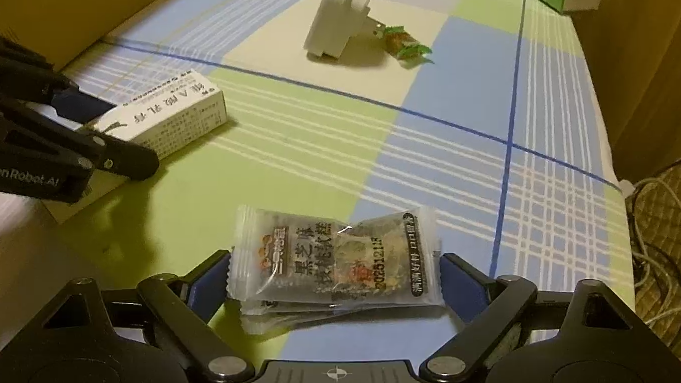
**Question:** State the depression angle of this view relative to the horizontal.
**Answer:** Approx. 52°.

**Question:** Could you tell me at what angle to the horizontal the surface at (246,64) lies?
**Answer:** Approx. 0°.

